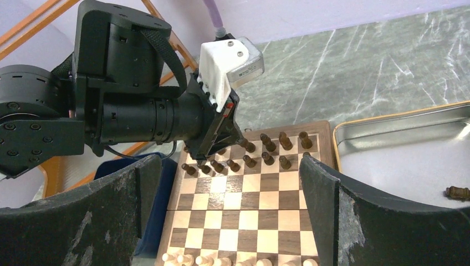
<question>How far must you still advance to be level with the board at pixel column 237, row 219 (centimetres)? No need to be exact.</question>
<answer>5 cm</answer>
